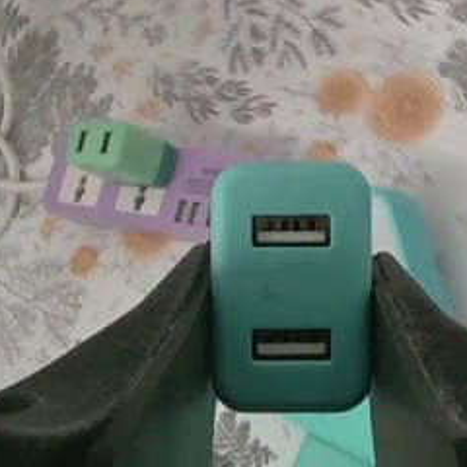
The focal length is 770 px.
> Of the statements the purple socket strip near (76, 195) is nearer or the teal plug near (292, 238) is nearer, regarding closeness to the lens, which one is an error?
the purple socket strip is nearer
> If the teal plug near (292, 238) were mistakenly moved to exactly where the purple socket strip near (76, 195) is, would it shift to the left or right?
left
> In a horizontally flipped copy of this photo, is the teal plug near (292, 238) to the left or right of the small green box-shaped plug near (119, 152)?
left
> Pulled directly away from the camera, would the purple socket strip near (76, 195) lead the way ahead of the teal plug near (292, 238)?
yes
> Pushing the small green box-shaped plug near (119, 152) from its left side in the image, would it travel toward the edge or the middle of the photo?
the middle
